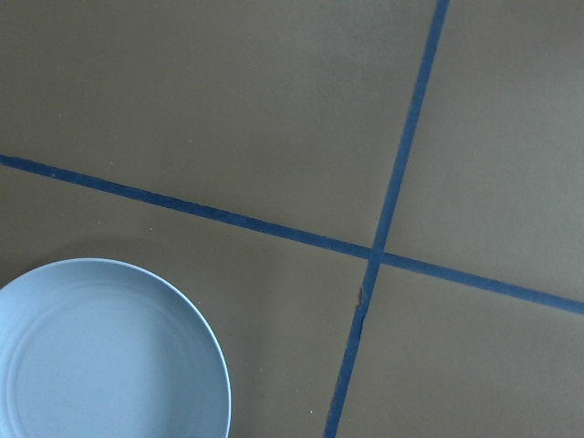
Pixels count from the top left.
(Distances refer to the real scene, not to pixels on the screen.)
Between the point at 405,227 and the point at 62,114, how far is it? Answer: 12.6 in.
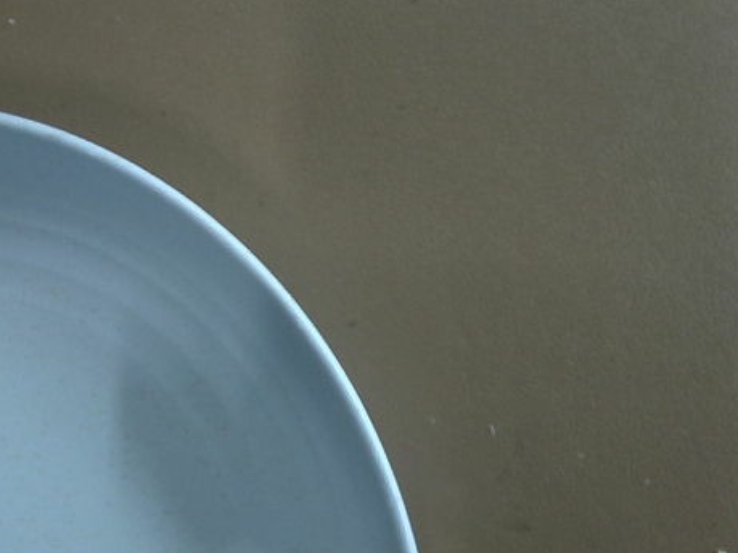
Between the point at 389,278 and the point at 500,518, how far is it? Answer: 2.3 in.
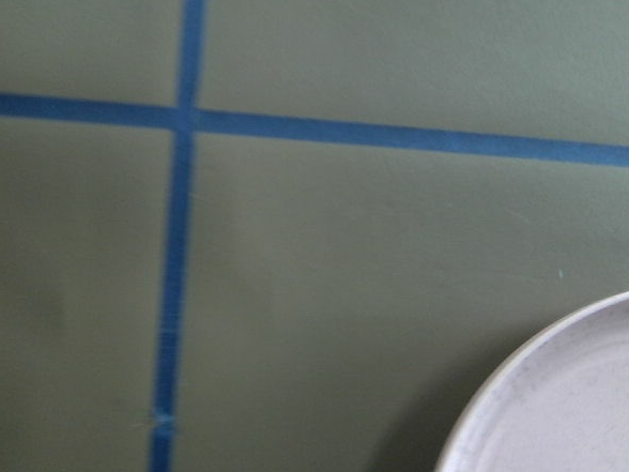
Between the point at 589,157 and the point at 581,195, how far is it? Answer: 0.7 in.
